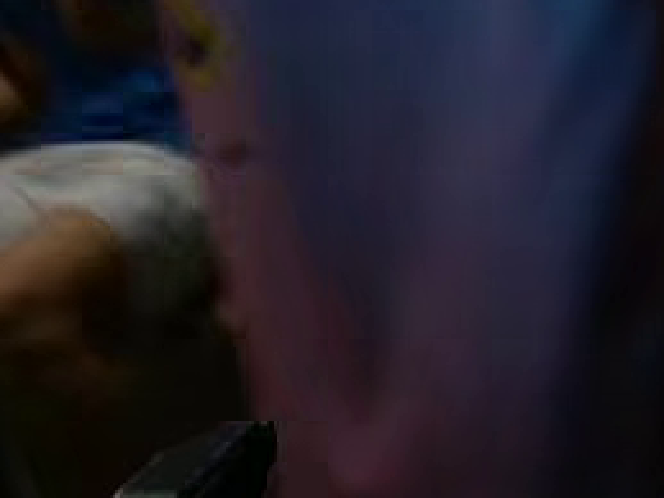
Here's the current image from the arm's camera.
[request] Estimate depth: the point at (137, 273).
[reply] The camera is 0.975 meters from the point at (137, 273).
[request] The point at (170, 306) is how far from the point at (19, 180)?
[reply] Close to 0.179 meters.
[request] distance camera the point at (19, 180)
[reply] The depth is 1.002 meters.
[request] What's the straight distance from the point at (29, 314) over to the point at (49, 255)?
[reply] Roughly 0.055 meters.
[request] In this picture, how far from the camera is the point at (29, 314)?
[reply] Approximately 0.959 meters.
